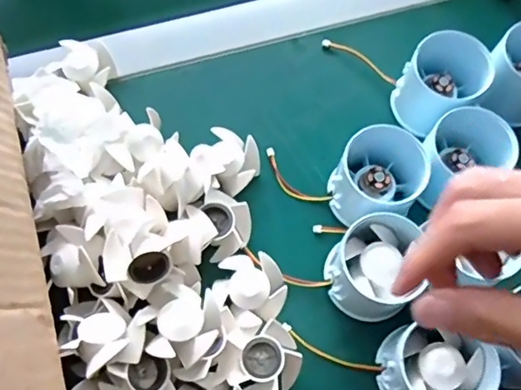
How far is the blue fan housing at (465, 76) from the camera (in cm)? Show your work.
Edges: (396, 121), (481, 41)
True span ~ 7.9 cm
Apparent span = sqrt((481 - 396)**2 + (121 - 41)**2) = 117 px
Focal length ~ 530 px
Depth = focal length * true span / apparent span = 530 * 7.9 / 117 = 35.8 cm
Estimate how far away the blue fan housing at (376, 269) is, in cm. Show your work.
Edges: (376, 212), (376, 322)
True span ~ 6.6 cm
Apparent span = 322 - 212 = 110 px
Depth = focal length * true span / apparent span = 530 * 6.6 / 110 = 31.8 cm
